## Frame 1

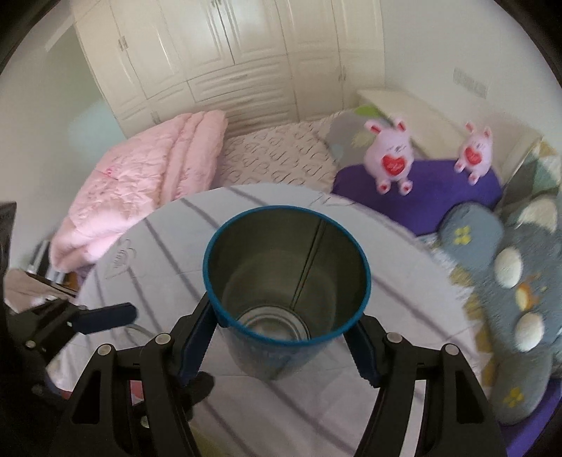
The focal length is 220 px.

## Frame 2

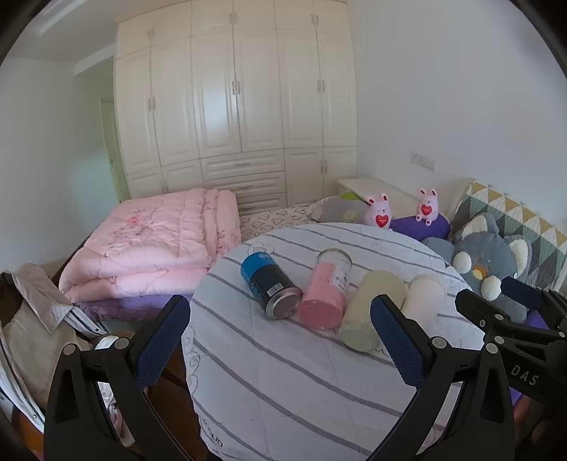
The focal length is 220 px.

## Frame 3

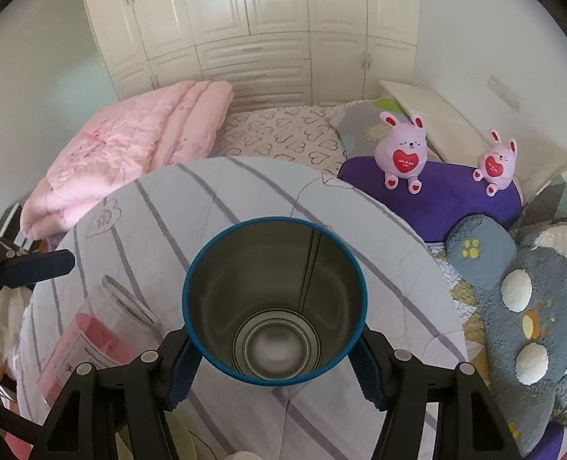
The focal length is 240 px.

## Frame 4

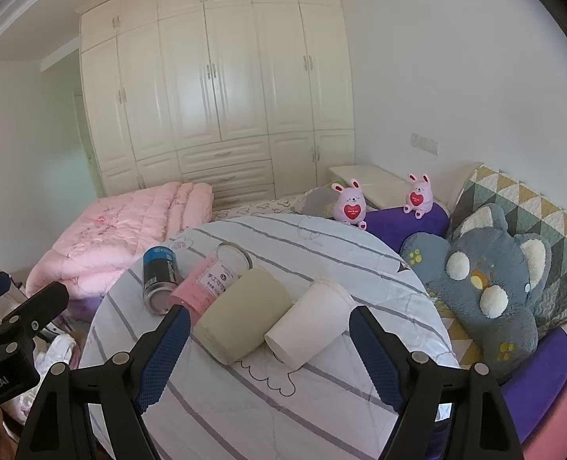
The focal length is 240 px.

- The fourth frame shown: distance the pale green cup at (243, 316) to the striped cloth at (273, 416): 113 mm
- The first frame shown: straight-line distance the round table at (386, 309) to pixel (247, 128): 1817 mm
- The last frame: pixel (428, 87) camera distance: 1010 mm
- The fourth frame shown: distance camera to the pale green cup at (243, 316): 247 mm
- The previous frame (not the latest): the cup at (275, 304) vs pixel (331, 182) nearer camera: the cup at (275, 304)
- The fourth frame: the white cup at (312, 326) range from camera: 237 mm
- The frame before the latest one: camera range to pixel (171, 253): 230 mm
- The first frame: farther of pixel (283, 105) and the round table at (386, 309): pixel (283, 105)
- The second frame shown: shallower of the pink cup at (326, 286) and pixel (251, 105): the pink cup at (326, 286)
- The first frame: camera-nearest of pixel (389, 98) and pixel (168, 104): pixel (389, 98)
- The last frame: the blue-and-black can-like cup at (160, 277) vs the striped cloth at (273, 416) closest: the striped cloth
